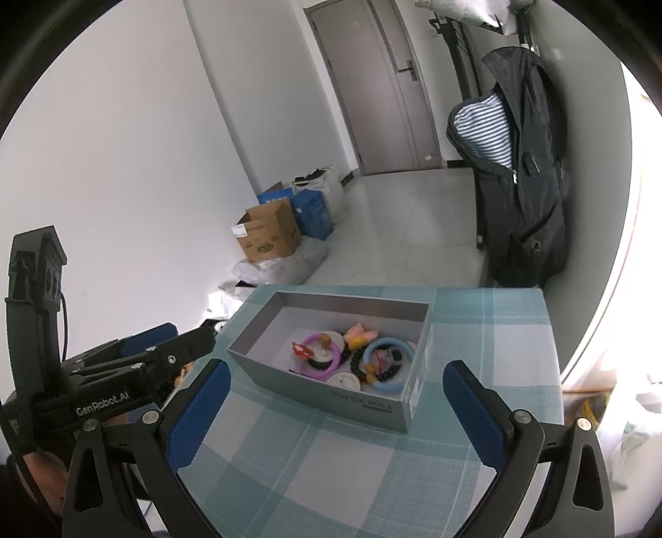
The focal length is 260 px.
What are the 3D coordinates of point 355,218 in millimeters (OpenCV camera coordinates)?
(116, -459, 1648)

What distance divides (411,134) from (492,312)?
233.4 cm

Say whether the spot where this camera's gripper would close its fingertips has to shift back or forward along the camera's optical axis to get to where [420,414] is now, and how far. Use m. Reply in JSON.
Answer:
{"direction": "forward", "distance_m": 0.065}

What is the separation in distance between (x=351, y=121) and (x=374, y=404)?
2.610 m

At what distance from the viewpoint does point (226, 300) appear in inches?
41.94

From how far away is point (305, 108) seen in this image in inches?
66.54

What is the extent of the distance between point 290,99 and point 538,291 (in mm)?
1996

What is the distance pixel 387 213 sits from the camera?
1581 millimetres

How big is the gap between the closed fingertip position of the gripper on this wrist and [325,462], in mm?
126

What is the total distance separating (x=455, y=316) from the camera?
269mm

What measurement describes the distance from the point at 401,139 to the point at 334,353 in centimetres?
241.8

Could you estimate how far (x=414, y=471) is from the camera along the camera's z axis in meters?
0.155

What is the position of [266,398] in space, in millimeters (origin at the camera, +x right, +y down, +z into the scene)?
(-78, 122, 254)

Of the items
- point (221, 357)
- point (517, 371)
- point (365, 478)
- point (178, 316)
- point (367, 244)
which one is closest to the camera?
point (365, 478)

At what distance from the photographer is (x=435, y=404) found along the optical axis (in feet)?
0.648

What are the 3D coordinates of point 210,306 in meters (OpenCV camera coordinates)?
(-0.594, 0.090, 1.085)

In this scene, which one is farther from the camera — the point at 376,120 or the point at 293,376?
the point at 376,120

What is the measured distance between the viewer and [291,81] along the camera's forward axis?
148.0cm

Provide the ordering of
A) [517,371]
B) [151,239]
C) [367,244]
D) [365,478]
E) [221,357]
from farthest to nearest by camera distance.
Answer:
[367,244]
[151,239]
[221,357]
[517,371]
[365,478]

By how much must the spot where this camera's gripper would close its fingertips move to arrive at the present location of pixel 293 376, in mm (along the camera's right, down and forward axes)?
(-37, 35, 66)

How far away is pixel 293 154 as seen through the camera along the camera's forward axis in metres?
1.624

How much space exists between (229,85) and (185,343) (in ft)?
5.225

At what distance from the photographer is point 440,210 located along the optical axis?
4.645 ft

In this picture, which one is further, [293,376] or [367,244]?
[367,244]

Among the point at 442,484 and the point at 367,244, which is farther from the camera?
the point at 367,244

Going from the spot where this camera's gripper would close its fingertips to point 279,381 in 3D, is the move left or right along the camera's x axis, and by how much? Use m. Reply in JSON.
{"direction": "left", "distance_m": 0.055}

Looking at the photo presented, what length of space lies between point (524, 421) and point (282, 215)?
3.842 feet
